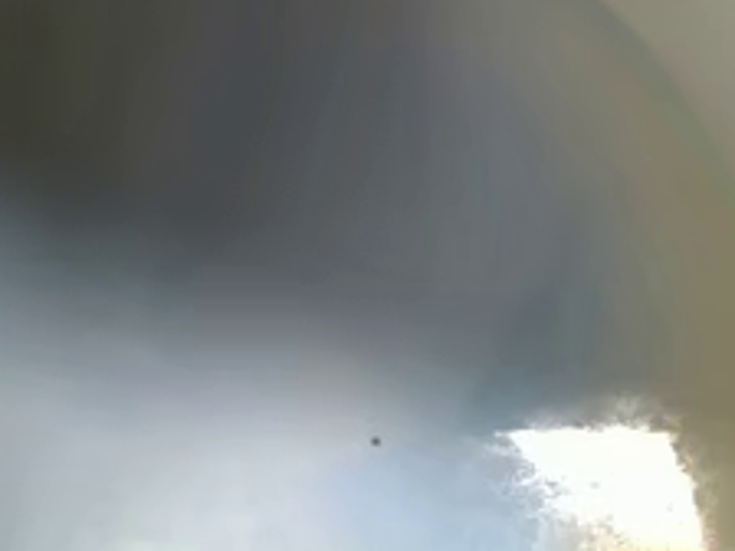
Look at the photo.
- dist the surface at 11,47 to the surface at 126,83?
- 0.7 centimeters
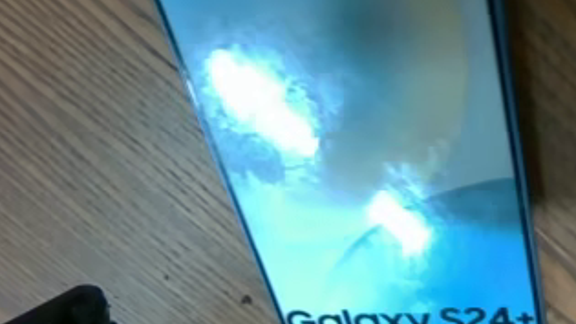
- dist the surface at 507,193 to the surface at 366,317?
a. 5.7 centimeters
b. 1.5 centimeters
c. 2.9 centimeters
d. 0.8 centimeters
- a
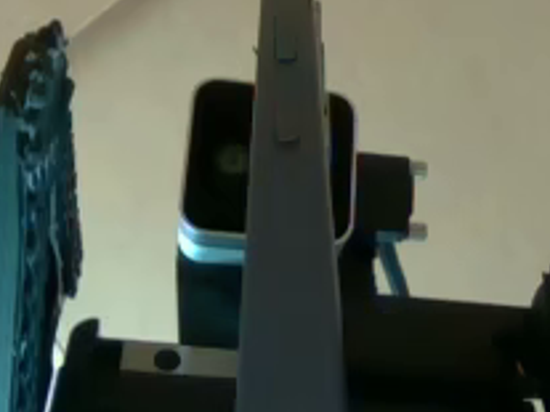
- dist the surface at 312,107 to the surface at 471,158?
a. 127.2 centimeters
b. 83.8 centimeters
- b
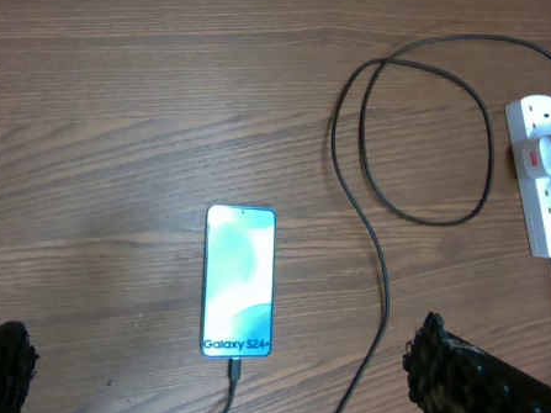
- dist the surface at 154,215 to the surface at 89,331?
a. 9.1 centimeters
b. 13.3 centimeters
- b
